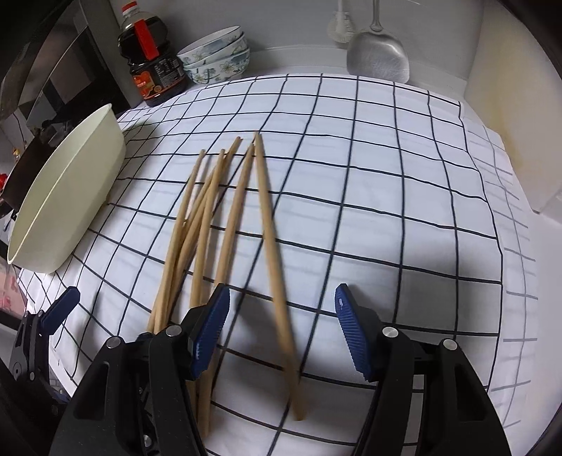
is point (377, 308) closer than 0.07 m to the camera Nope.
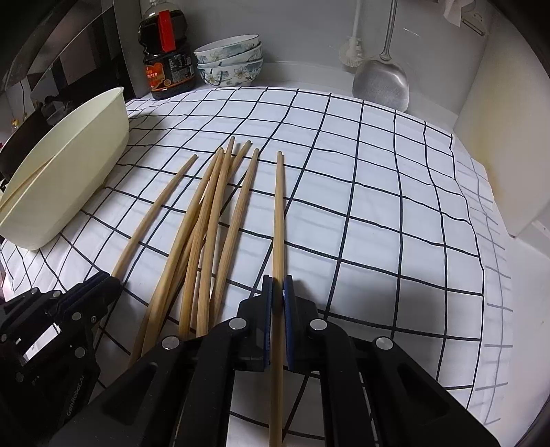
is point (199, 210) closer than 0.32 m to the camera Yep.
